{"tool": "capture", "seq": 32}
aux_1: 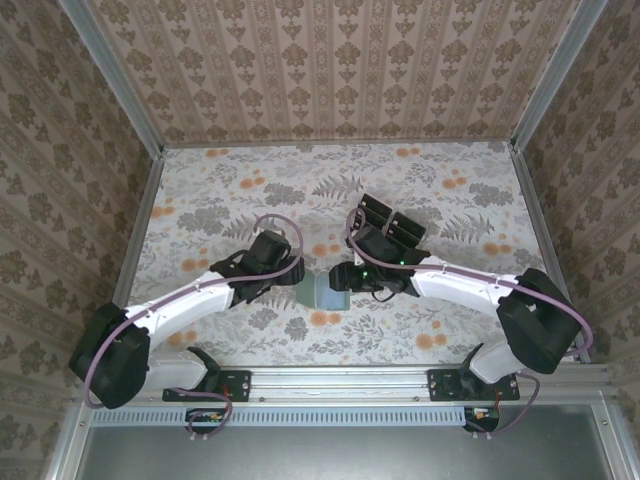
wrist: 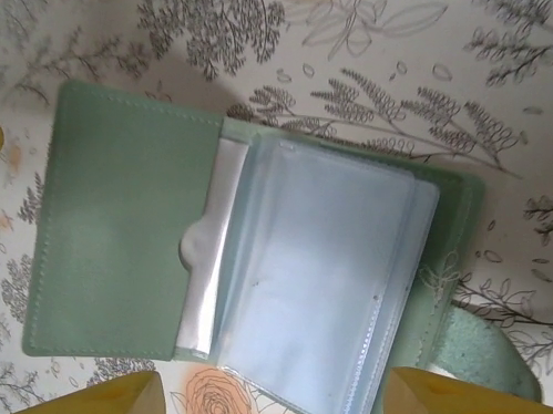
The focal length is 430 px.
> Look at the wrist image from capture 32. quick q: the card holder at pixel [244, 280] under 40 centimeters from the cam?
Yes.
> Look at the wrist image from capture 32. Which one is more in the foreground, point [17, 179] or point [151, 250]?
point [151, 250]
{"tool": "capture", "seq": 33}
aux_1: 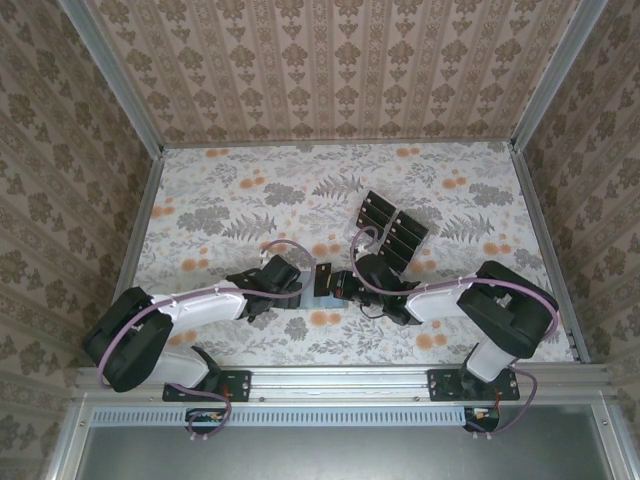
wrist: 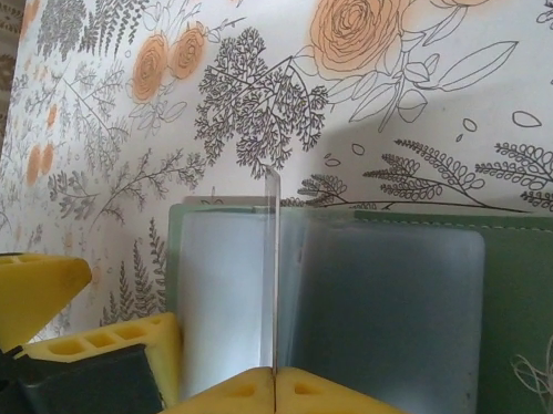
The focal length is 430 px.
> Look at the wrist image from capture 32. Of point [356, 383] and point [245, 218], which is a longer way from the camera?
I'd go with point [245, 218].
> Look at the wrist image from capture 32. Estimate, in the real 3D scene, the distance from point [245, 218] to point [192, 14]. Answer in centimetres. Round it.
My estimate is 9 centimeters.
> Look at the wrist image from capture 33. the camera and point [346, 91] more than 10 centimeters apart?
Yes.
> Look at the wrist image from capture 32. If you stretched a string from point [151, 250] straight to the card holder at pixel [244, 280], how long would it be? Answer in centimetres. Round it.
4 centimeters
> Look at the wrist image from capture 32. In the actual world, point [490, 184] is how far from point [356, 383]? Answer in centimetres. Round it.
That's roughly 8 centimeters.
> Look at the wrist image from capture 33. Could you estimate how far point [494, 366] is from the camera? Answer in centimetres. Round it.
Its depth is about 10 centimeters.
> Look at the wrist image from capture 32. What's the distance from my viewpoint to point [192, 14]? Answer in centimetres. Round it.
Somewhere near 19 centimeters.
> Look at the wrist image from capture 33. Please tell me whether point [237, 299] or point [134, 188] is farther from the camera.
point [134, 188]
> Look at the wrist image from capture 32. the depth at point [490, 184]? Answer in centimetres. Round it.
About 13 centimeters.
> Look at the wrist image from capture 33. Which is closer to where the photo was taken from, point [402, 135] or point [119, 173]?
That would be point [402, 135].
